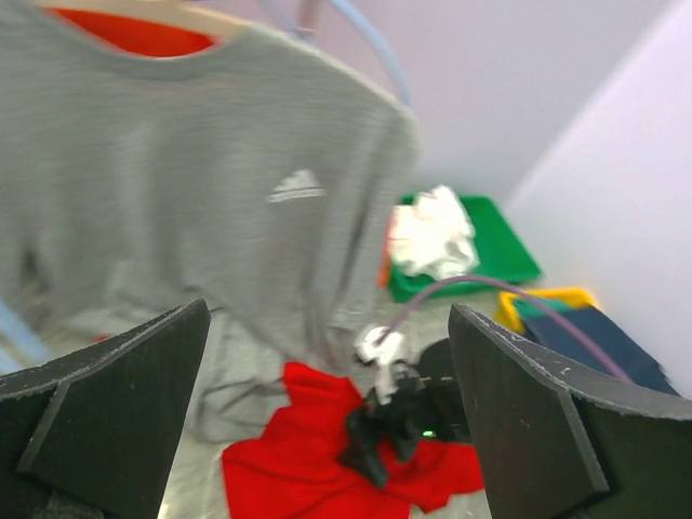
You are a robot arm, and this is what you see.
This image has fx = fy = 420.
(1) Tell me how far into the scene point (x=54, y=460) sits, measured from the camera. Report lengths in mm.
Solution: Point (x=54, y=460) sits about 72mm away.
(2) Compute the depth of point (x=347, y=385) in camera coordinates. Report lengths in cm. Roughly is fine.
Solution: Roughly 61cm.
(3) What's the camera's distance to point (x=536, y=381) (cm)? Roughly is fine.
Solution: I'd estimate 8cm.
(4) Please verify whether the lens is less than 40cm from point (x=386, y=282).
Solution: no
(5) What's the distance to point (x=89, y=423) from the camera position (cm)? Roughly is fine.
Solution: Approximately 8cm.
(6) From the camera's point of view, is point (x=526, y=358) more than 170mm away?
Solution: no
